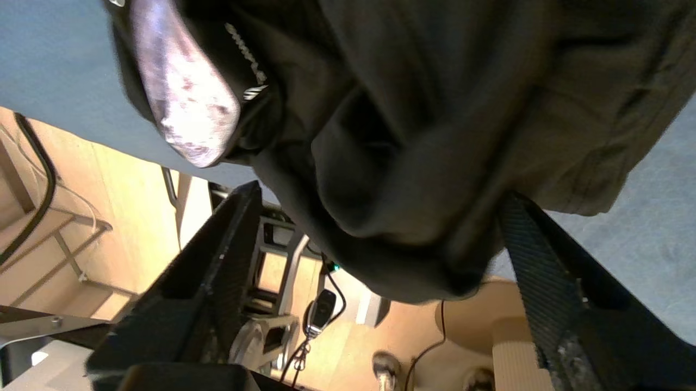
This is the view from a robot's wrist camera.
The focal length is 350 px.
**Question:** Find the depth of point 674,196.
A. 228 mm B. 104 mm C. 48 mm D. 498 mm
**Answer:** A

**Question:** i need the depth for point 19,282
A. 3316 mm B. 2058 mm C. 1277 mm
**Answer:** C

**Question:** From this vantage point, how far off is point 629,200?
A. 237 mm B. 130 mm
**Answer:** A

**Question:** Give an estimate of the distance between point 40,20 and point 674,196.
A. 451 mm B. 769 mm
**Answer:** A

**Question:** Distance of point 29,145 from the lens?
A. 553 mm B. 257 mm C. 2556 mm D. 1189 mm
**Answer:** D

